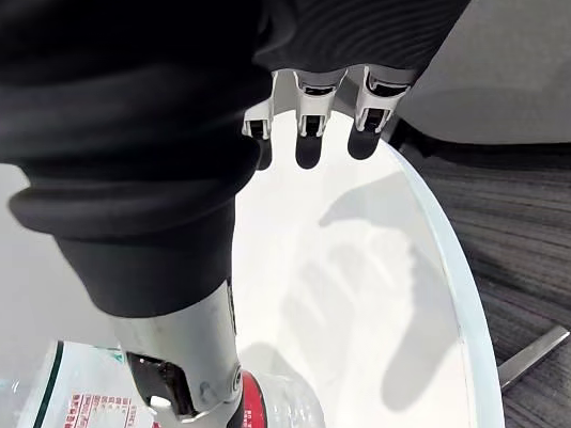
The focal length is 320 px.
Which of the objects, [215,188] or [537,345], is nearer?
[215,188]

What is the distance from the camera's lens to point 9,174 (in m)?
0.54

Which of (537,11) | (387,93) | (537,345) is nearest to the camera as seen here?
(387,93)

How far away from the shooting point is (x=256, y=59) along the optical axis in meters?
0.07

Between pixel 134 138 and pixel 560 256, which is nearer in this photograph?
pixel 134 138

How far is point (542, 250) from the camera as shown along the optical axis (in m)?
0.61

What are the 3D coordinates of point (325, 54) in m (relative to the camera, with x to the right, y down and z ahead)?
(0.010, -0.040, 0.084)

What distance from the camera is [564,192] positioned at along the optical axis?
0.62 metres

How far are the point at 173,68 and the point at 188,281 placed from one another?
38mm

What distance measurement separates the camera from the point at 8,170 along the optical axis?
1.782 ft

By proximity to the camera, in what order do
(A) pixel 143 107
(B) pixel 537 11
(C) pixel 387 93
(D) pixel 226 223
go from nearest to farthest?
(A) pixel 143 107
(D) pixel 226 223
(C) pixel 387 93
(B) pixel 537 11

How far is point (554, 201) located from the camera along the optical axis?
0.63 meters

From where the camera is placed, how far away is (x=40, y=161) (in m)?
0.04

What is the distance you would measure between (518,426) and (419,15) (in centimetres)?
67.7

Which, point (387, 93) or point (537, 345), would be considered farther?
point (537, 345)

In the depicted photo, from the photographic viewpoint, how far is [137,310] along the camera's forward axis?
0.200 ft

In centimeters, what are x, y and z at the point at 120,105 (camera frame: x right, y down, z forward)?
(-2.2, -1.5, 4.2)

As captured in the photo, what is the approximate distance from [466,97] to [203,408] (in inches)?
19.03

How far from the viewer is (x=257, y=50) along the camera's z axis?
2.47 inches

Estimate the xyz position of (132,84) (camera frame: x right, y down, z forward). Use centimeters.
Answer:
(-2.0, -1.7, 4.2)

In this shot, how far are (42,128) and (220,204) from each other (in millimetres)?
29

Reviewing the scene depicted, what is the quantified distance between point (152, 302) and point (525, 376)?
2.231 feet
